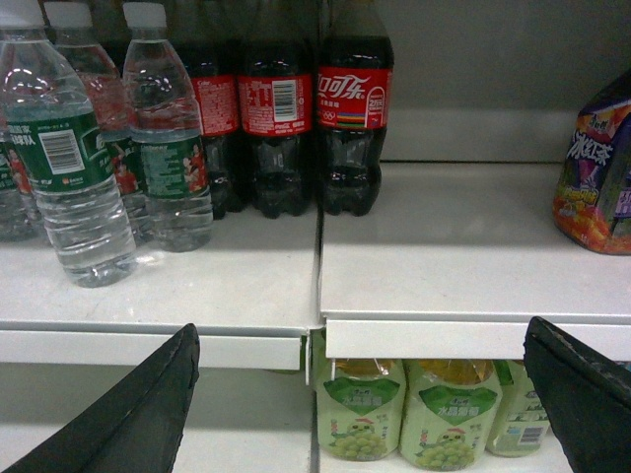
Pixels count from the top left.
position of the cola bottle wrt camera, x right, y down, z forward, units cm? (3.3, -18.5, 38.0)
